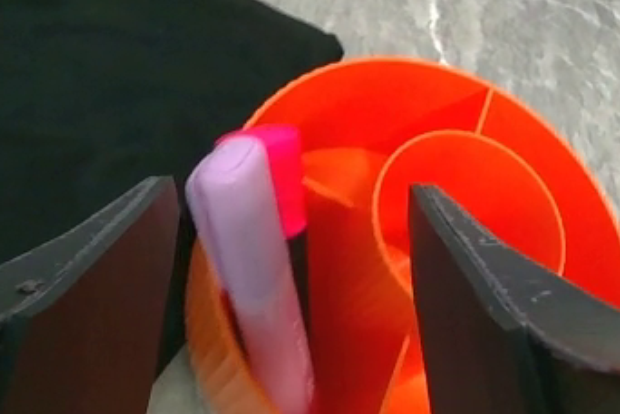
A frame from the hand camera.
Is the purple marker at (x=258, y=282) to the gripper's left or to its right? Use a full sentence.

The purple marker at (x=258, y=282) is positioned to the gripper's left.

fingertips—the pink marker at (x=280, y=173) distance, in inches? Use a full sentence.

The separation between the fingertips and the pink marker at (x=280, y=173) measures 2.4in.

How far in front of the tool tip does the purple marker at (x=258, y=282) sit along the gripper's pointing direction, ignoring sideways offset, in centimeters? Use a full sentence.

The forward offset of the purple marker at (x=258, y=282) from the gripper's fingertips along the approach axis is 0.7cm.

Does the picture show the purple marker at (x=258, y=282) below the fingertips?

Yes.

